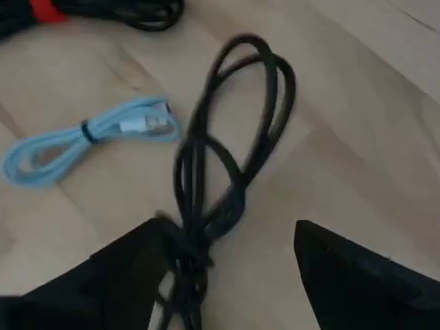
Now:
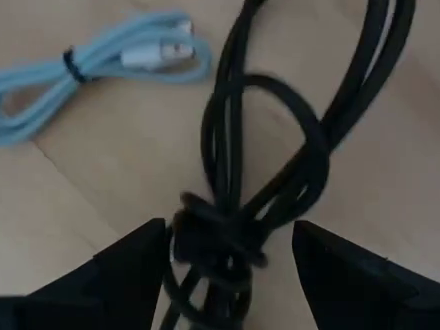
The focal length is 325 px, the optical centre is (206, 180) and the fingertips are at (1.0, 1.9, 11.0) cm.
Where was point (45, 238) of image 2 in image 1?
[60, 257]
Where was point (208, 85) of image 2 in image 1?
[180, 144]
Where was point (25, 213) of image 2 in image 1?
[47, 238]
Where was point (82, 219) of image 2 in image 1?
[89, 242]
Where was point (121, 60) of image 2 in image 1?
[120, 128]
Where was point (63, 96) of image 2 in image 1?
[80, 152]
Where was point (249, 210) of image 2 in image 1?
[201, 227]
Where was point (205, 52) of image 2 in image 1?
[176, 122]
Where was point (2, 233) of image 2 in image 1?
[28, 253]
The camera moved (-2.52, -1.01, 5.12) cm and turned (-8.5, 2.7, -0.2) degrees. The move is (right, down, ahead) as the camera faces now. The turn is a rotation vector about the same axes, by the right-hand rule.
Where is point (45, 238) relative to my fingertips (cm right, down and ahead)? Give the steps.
Same point in image 1: (60, 257)
Lens distortion: small
With the camera's turn undone = (60, 257) rotated by (8.5, -2.7, 0.2) degrees = (45, 208)
Parallax in y = 208 - 238 = -30 px
Pixels from centre = 208 - 180 = 28 px
Depth = (focal length * move down - pixels from centre * move ahead) / parallax = (325 * (-1.01) - 28 * 5.12) / (-30) = (-328.25 - 143.36) / (-30) = -471.61 / (-30) = 15.7 cm
Right of the camera = (x - centre x) * depth / focal length = (45 - 206) * 15.7 / 325 = -7.8 cm
Down from the camera = (y - centre y) * depth / focal length = (238 - 180) * 15.7 / 325 = 2.8 cm
From the fingertips = (right, down, depth) - fingertips = (-7.8, 2.8, 15.7) - (1.0, 1.9, 11.0) = (-8.8, 0.9, 4.7) cm
Between the fingers? no
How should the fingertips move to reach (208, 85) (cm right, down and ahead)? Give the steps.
Same point in image 1: (180, 144)
Lens distortion: small
With the camera's turn undone = (180, 144) rotated by (8.5, -2.7, 0.2) degrees = (164, 94)
Parallax in x = 164 - 208 = -44 px
Pixels from centre = 164 - 206 = -42 px
Depth = (focal length * move right - pixels from centre * move ahead) / parallax = (325 * (-2.52) - (-42) * 5.12) / (-44) = (-819 - (-215.04)) / (-44) = -603.96 / (-44) = 13.7 cm
Right of the camera = (x - centre x) * depth / focal length = (208 - 206) * 13.7 / 325 = 0.1 cm
Down from the camera = (y - centre y) * depth / focal length = (85 - 180) * 13.7 / 325 = -4.0 cm
From the fingertips = (right, down, depth) - fingertips = (0.1, -4.0, 13.7) - (1.0, 1.9, 11.0) = (-0.9, -5.9, 2.7) cm
Between the fingers? no
